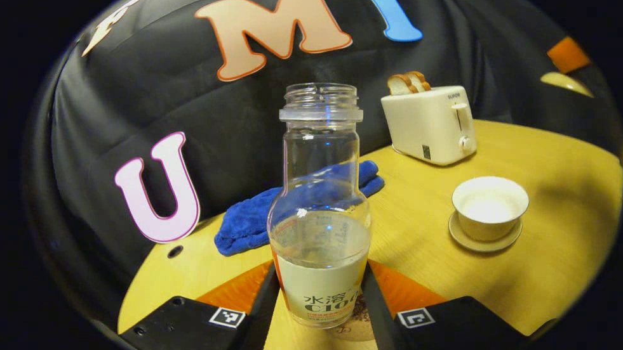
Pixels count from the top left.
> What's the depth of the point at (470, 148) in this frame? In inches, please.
Somewhere near 11.9 inches.
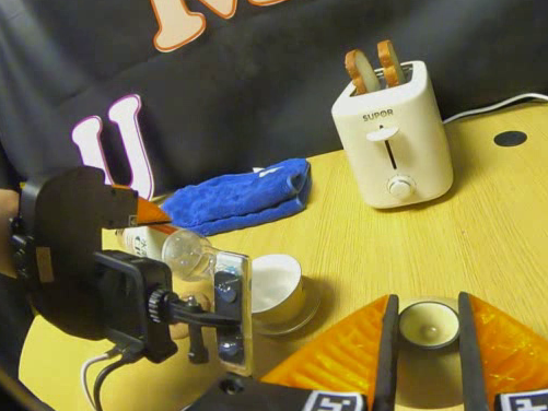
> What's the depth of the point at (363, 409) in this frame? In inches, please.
Somewhere near 2.9 inches.
